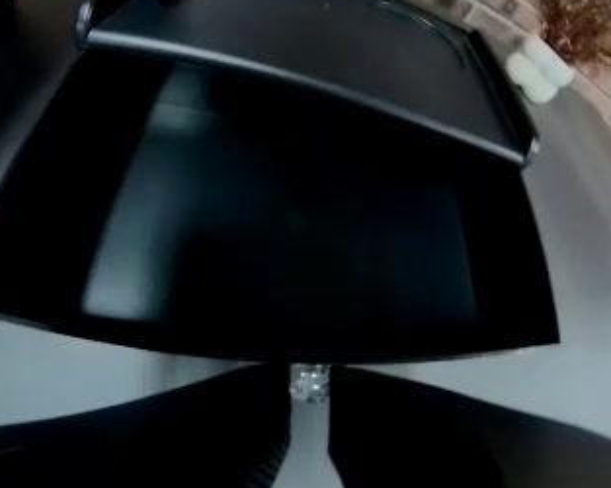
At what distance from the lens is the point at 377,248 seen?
0.574 ft

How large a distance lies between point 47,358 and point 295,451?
12.5cm

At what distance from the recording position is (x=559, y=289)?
0.734 feet

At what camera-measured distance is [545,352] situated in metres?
0.19

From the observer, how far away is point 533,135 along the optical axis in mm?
140

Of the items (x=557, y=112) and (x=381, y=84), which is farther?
(x=557, y=112)

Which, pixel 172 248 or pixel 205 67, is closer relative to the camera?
pixel 205 67

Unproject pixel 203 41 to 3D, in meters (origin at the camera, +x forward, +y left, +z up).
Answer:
(0.106, 0.044, 0.086)

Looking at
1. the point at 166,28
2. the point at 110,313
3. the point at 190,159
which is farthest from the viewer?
the point at 190,159

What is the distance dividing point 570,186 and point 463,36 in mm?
274

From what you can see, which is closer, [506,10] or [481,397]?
[481,397]

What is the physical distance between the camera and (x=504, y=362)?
178mm

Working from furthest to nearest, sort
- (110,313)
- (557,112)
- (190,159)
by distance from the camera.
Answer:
1. (557,112)
2. (190,159)
3. (110,313)

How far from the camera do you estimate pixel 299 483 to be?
0.395 feet

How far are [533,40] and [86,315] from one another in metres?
0.59

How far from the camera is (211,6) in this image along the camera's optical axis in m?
0.12

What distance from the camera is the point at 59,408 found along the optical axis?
0.337ft

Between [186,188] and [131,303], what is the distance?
67 mm

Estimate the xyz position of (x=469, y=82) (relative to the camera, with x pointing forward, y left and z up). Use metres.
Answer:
(0.157, -0.105, 0.101)

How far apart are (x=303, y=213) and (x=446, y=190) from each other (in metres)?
0.12

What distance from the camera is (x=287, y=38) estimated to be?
0.12 m

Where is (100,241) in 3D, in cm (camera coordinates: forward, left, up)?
(13.0, 10.2, 0.0)
